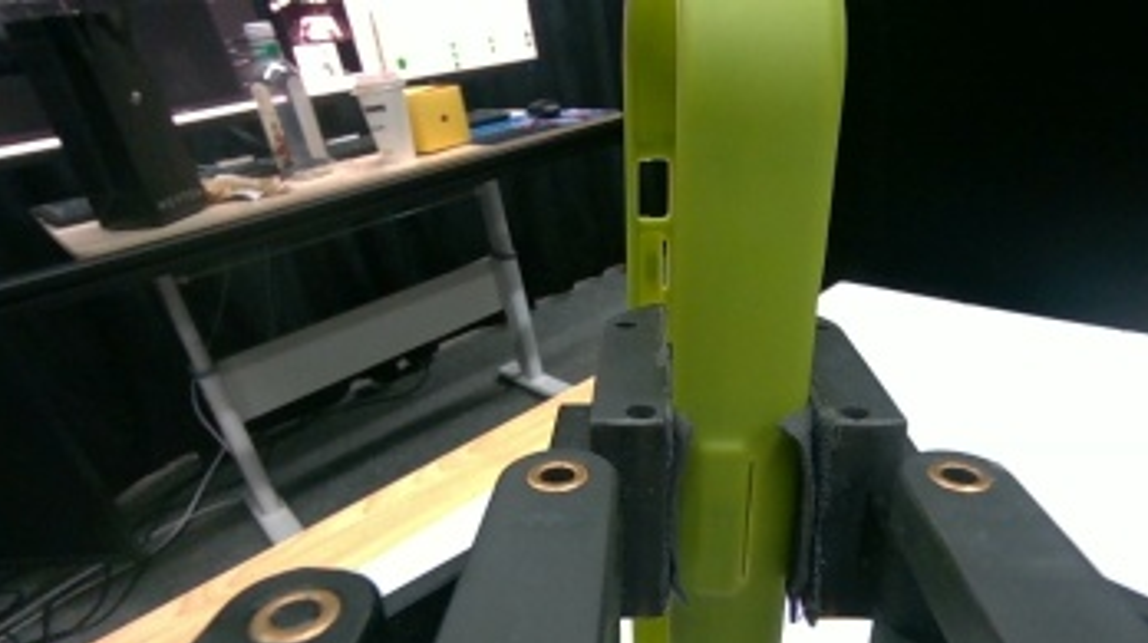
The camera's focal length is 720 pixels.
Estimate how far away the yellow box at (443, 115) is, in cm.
133.1
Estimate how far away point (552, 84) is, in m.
2.328
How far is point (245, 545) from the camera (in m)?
1.620
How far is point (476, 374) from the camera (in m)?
2.188
